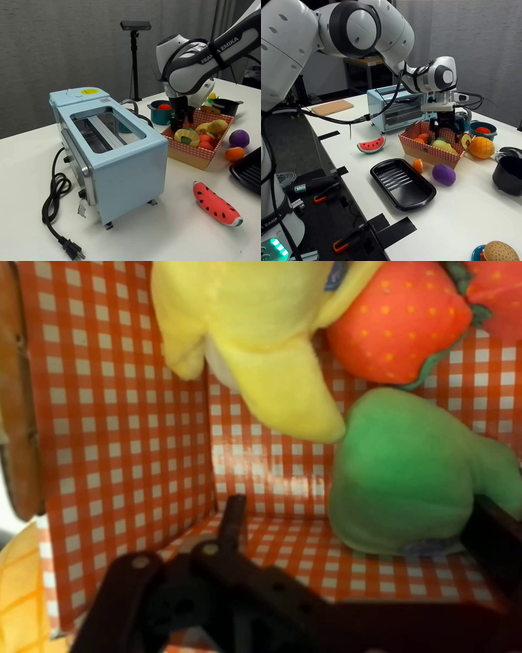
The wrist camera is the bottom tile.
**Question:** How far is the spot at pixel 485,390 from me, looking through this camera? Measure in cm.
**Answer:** About 17.8 centimetres.

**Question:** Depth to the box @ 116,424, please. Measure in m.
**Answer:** About 0.163 metres.

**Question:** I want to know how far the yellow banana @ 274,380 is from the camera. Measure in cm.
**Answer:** About 14.0 centimetres.

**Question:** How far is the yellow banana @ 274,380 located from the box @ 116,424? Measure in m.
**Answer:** About 0.068 metres.

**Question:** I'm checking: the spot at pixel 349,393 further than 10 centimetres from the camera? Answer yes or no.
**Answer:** Yes.

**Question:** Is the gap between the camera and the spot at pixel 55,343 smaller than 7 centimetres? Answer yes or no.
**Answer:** No.

